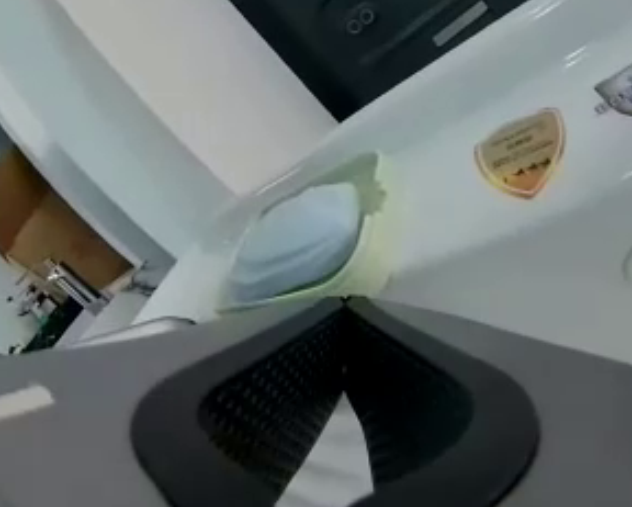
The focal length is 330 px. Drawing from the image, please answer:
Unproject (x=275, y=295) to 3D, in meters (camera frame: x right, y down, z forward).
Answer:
(-0.019, 0.020, 0.162)

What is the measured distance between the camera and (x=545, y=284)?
101 millimetres

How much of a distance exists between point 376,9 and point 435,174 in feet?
1.305

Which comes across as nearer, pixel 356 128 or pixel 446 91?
pixel 446 91

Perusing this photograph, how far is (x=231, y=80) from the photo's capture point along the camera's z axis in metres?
0.351

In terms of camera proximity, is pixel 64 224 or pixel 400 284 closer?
pixel 400 284

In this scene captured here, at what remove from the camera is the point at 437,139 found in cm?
14.7

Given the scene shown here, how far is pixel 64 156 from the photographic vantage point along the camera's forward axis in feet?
3.229

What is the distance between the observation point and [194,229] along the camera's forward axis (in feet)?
1.291

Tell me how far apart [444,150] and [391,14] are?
1.257ft

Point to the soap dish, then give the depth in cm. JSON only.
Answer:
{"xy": [303, 233], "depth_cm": 16.5}

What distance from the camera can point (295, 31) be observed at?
0.433 meters

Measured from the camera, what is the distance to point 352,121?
0.191 meters

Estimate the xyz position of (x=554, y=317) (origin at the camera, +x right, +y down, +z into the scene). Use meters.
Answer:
(0.083, 0.028, 0.107)

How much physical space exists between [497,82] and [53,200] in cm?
148.7

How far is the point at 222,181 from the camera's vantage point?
0.316m

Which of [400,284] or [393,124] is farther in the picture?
[393,124]

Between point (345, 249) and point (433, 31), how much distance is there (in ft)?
1.408
